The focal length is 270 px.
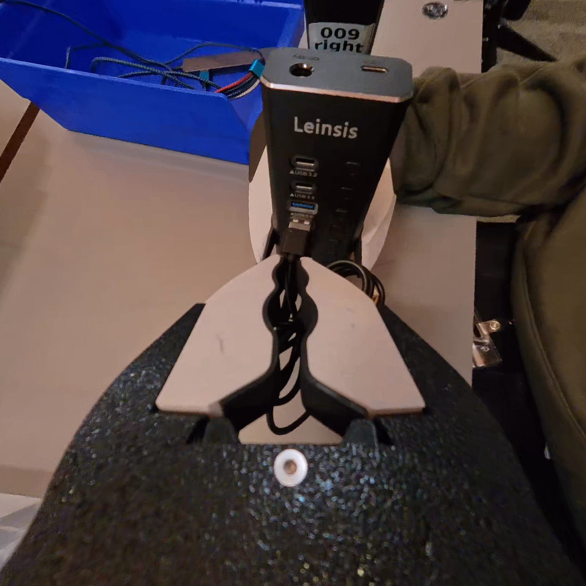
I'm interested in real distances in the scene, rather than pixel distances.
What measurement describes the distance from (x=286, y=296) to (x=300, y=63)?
92mm

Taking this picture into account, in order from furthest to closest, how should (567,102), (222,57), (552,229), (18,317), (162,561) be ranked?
1. (222,57)
2. (18,317)
3. (552,229)
4. (567,102)
5. (162,561)

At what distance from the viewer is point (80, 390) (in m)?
0.276

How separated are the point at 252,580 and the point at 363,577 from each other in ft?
0.050

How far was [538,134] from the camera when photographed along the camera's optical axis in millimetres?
237

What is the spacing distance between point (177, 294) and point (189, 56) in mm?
345

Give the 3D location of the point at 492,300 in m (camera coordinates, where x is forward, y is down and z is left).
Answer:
(0.296, 0.007, -0.217)

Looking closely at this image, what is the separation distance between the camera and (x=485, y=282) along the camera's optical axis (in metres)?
0.302

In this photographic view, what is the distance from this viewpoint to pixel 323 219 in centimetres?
14.3

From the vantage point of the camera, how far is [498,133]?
9.33 inches

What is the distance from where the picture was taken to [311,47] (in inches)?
6.86

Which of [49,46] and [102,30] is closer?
[49,46]

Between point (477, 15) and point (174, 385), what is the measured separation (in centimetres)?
57.2

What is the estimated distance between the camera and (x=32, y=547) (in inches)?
1.77

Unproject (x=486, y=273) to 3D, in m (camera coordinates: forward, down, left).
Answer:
(0.305, -0.023, -0.219)

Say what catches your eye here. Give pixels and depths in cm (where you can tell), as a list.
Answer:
- olive sleeve (493, 141): 23.9 cm
- pale table (109, 273): 30.4 cm
- black hub (329, 155): 10.4 cm
- black USB cable (289, 312)
- blue bin (137, 64)

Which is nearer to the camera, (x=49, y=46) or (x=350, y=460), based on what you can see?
(x=350, y=460)

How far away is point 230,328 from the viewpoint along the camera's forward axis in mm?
85
